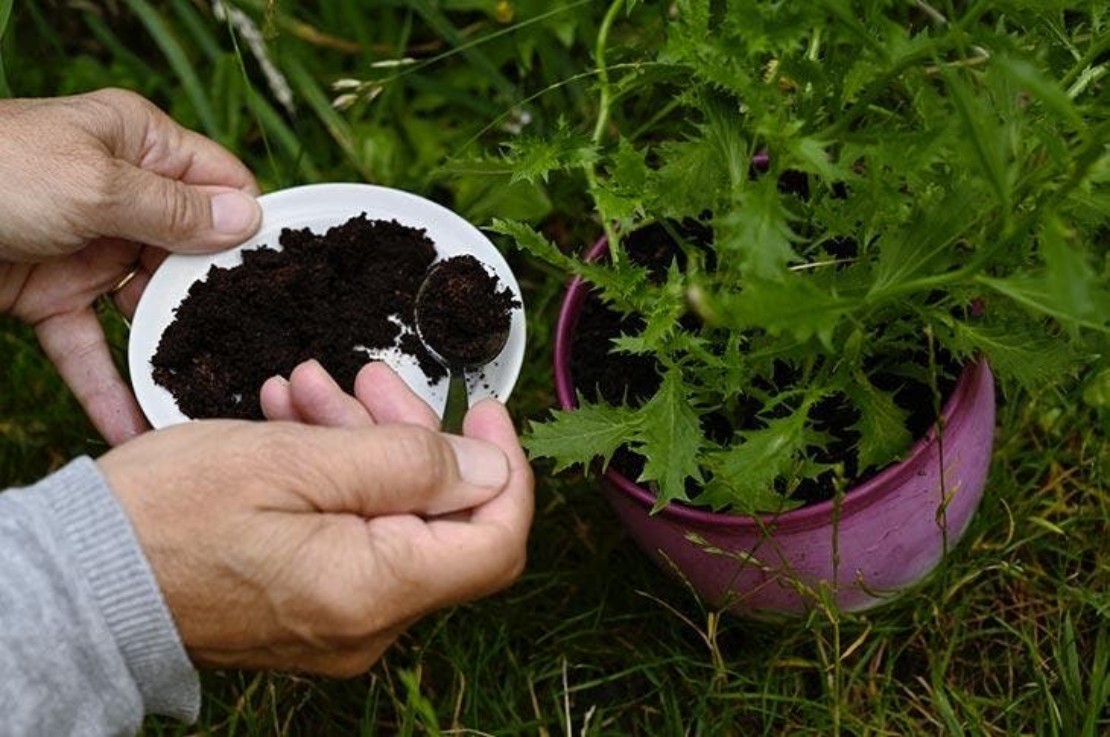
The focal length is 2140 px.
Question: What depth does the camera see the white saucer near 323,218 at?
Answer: 33.7 inches

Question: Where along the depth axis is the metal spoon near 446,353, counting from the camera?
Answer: 31.6 inches

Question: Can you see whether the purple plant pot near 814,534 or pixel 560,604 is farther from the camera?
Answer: Pixel 560,604

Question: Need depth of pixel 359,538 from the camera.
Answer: 27.1 inches

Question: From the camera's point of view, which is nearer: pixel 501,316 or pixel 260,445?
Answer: Pixel 260,445

